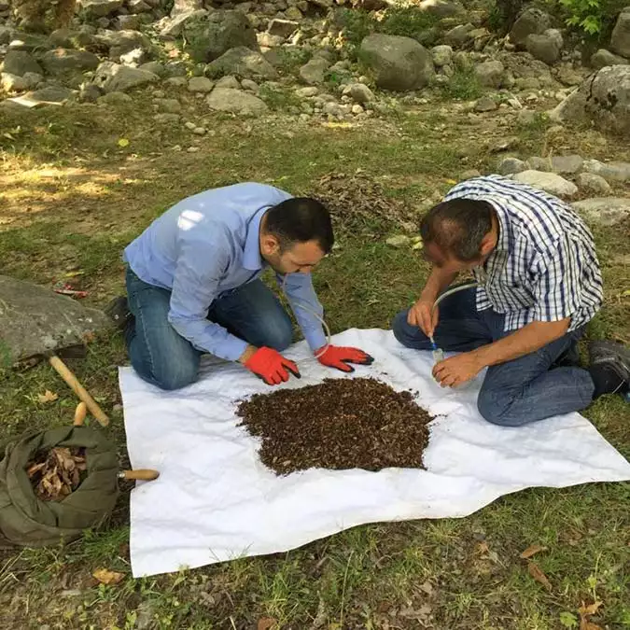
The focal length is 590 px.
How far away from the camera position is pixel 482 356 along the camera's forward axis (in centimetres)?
296

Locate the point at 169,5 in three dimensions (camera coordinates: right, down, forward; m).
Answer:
(-3.17, -6.75, 12.92)

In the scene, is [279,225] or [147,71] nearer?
[279,225]

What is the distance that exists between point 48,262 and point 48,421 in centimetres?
193

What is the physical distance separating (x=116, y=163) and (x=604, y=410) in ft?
17.9

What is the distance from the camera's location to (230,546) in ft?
8.02

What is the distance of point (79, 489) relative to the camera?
237 centimetres

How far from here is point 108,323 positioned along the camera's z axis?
3764mm

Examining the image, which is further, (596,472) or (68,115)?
(68,115)

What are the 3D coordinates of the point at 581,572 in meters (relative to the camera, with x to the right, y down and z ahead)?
(1.05, 1.02, 2.34)

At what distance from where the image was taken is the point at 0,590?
91.4 inches

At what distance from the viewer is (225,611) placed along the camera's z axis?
7.33 ft

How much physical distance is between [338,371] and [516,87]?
25.4 ft

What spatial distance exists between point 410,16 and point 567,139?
596 cm

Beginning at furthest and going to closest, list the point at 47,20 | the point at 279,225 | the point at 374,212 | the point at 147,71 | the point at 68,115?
the point at 47,20
the point at 147,71
the point at 68,115
the point at 374,212
the point at 279,225

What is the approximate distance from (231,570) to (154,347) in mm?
1334

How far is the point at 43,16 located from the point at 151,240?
33.8 feet

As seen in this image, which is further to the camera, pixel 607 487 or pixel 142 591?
pixel 607 487

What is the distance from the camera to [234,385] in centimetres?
334

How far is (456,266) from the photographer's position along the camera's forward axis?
2.60m

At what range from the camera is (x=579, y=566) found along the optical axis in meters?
2.37

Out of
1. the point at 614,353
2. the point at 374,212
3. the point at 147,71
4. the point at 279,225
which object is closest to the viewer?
the point at 279,225

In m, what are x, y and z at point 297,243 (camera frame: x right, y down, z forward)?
(-0.08, -0.32, 2.64)
